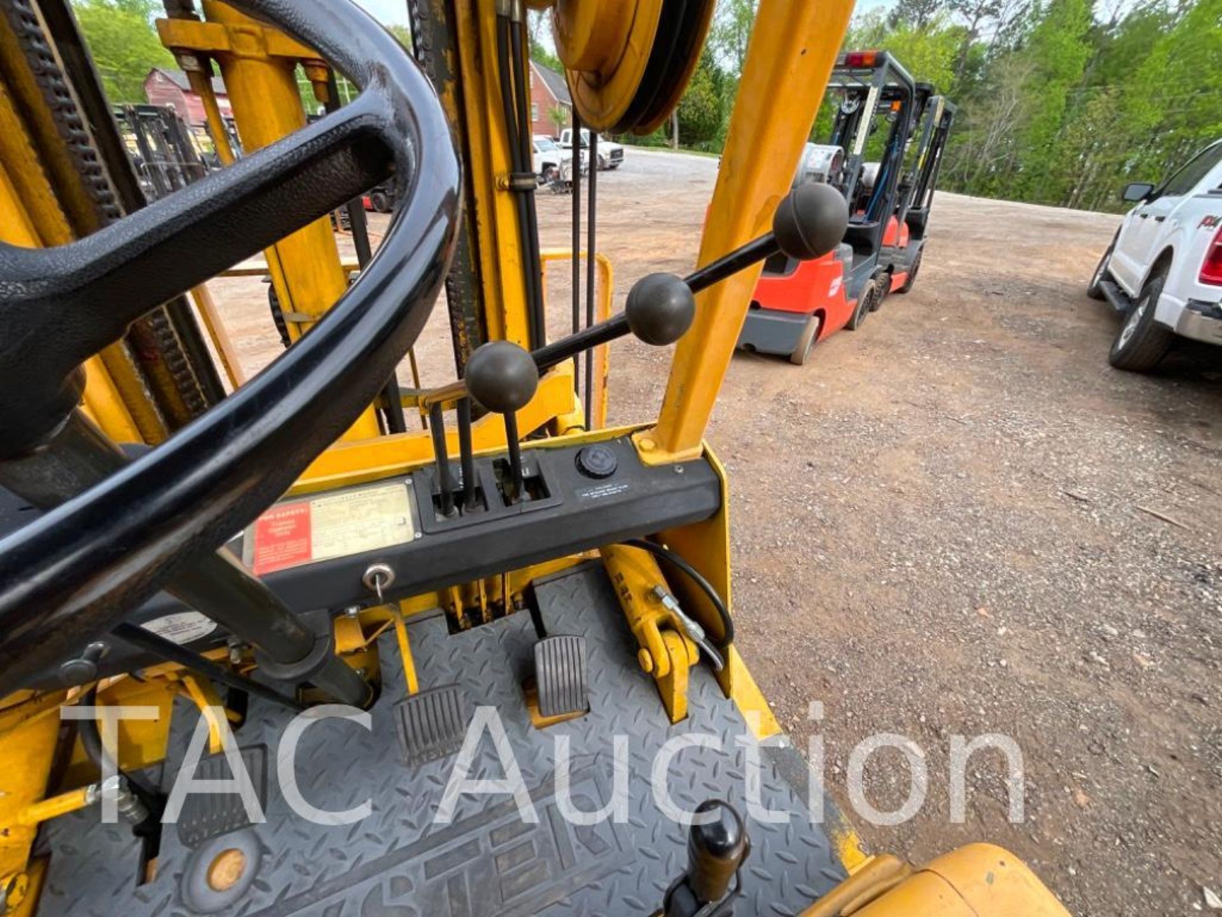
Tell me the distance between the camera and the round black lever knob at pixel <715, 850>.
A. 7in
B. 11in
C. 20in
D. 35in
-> C
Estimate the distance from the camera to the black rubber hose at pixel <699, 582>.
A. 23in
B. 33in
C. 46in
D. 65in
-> B
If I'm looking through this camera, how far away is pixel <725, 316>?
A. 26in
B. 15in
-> A
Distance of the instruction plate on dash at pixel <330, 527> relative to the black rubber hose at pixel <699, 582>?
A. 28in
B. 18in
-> B
